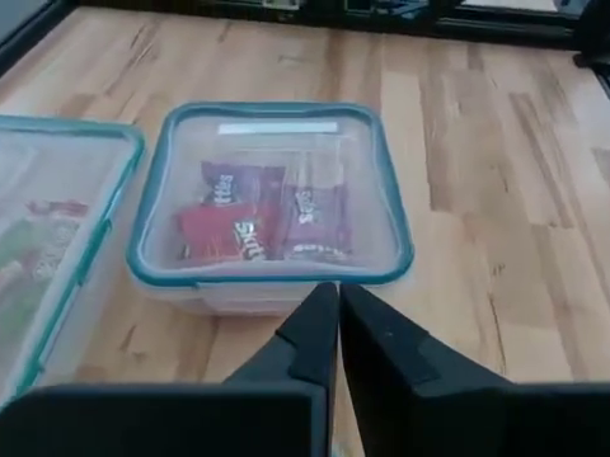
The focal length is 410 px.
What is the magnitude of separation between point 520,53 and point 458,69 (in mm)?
107

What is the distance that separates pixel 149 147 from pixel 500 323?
36.1 centimetres

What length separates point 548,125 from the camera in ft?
1.498

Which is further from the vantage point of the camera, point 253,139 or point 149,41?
point 149,41

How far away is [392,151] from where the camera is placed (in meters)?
0.422

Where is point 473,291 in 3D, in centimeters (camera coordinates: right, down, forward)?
(13.0, 4.8, 31.5)

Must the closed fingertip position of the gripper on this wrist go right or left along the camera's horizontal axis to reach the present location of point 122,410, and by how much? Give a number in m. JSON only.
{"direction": "left", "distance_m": 0.025}

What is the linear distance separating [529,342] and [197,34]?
22.11 inches

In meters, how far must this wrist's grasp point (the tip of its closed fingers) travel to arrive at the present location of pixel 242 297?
0.159

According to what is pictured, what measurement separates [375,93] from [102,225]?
1.159 ft

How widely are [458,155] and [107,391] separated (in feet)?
1.417

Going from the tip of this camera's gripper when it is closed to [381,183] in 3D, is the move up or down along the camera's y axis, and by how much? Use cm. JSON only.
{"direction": "up", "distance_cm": 5.2}

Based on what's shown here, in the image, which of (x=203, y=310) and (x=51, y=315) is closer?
(x=51, y=315)

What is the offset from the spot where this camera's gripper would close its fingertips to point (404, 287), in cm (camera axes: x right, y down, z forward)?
(6.7, 2.5, 20.7)

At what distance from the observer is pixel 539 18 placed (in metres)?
0.591

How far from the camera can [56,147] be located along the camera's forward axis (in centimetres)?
32.2

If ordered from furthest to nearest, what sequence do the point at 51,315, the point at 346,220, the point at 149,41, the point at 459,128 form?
1. the point at 149,41
2. the point at 459,128
3. the point at 346,220
4. the point at 51,315

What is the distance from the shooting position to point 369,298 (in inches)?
3.70

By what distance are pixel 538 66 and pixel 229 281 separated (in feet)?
1.716

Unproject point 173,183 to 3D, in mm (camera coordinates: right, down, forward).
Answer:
(-97, -33, 303)

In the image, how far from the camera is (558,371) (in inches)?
10.82

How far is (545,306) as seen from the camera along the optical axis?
0.307m

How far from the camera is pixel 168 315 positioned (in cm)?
30.0

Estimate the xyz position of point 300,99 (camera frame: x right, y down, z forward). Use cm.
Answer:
(-0.5, -15.1, 48.4)

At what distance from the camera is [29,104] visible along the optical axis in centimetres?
47.3

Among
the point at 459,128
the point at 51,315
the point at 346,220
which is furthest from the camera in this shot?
the point at 459,128

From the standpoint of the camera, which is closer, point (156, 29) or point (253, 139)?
point (253, 139)
